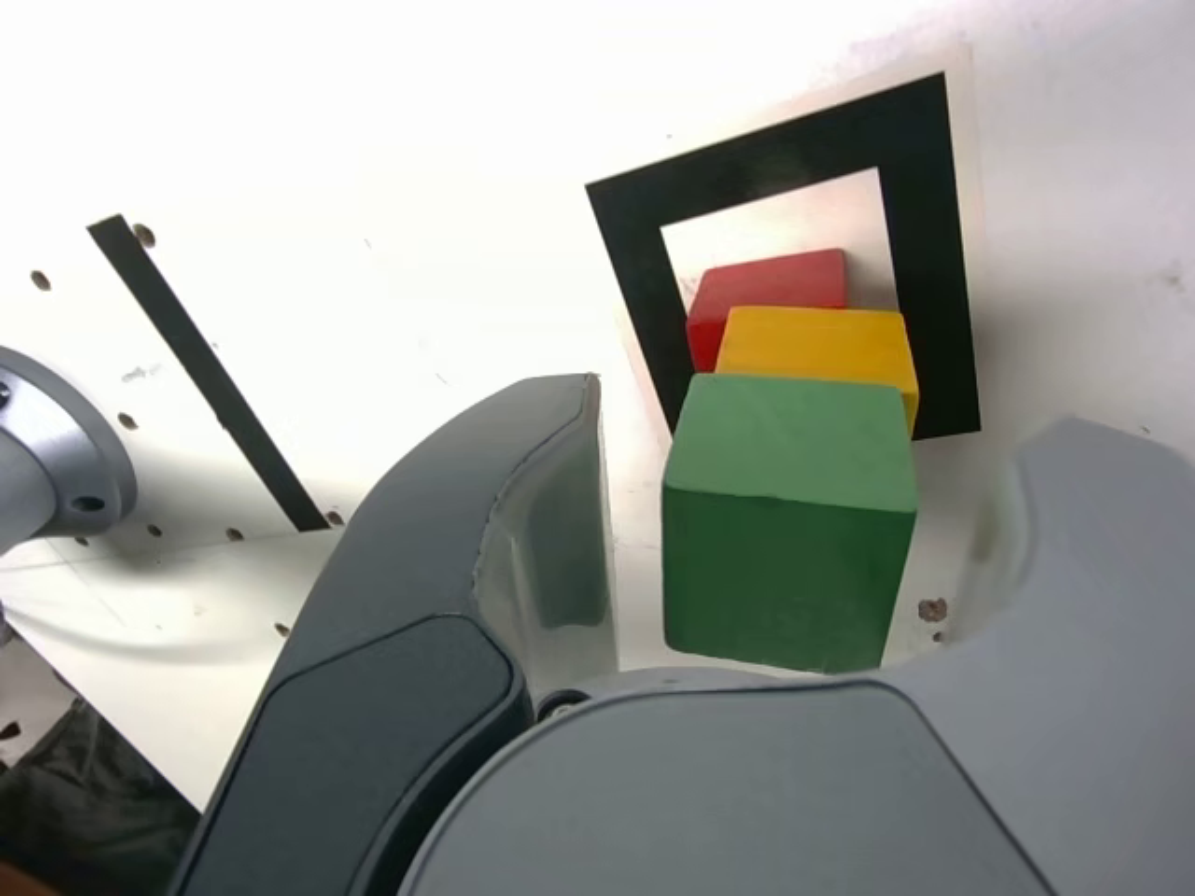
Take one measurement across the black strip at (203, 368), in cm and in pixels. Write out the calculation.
True span ≈ 14.9 cm
Edges: (102, 220), (313, 529)
Span in the image = √((313 - 102)² + (529 - 220)²) = 374 px
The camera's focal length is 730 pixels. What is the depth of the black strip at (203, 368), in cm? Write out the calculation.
Depth = focal length · true span / span in the image = 730 · 14.9 / 374 = 29.1 cm
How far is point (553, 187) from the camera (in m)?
0.218
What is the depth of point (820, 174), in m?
0.197
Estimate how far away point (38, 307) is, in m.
0.300
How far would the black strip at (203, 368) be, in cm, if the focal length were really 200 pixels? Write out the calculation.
Depth = focal length · true span / span in the image = 200 · 14.9 / 374 = 8.0 cm
